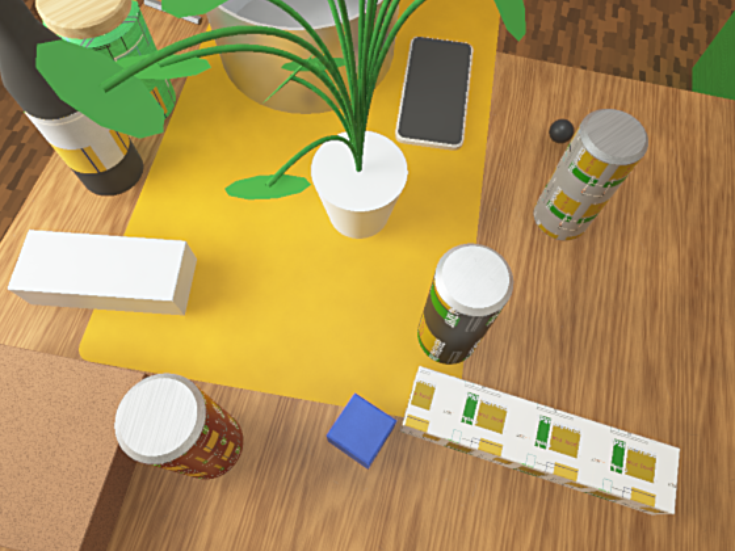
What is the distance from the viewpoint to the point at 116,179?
53.4 cm

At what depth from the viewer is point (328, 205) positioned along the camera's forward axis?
0.481 meters

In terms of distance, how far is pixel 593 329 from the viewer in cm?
50.6

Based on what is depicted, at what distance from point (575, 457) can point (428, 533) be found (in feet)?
0.413

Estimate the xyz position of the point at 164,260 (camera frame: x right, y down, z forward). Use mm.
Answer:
(-172, -13, 484)

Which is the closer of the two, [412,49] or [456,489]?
[456,489]

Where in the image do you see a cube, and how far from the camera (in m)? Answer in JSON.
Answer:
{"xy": [361, 430], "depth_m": 0.431}

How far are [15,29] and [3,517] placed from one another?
1.095ft

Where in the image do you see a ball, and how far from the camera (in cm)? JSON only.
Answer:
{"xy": [561, 131], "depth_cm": 56.6}

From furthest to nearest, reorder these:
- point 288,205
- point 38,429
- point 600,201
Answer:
1. point 288,205
2. point 600,201
3. point 38,429

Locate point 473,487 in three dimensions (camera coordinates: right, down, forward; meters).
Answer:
(0.084, 0.168, 0.453)

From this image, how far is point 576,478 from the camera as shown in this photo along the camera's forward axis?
0.421 meters

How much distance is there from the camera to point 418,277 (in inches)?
20.61

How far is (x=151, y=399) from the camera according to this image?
344mm

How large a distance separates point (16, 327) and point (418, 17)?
52.6 centimetres

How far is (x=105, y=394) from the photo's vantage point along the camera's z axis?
1.413 ft

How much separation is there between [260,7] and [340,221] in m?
0.318

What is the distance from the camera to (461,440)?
43.1 centimetres

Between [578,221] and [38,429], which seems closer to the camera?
[38,429]

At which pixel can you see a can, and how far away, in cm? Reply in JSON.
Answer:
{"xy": [589, 172], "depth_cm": 44.0}

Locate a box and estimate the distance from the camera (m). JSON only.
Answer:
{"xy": [544, 442], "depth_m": 0.431}
